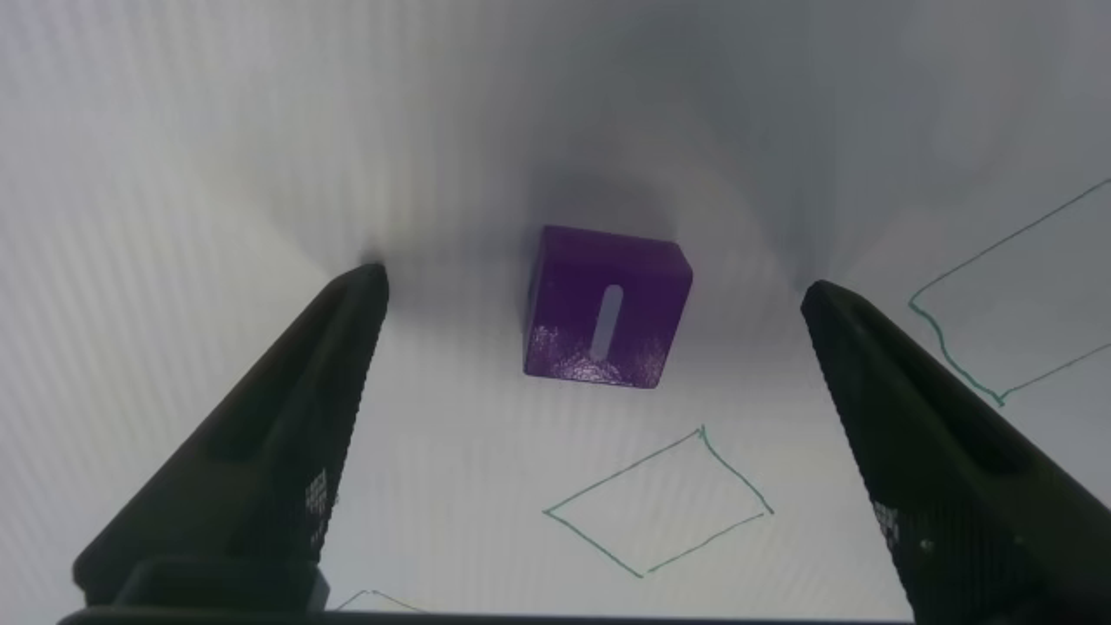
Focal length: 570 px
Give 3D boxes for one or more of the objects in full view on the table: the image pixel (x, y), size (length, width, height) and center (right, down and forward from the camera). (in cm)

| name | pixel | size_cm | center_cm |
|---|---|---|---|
| purple cube | [604, 308] | [3.0, 2.9, 1.6] | [0.9, -0.2, 12.2] |

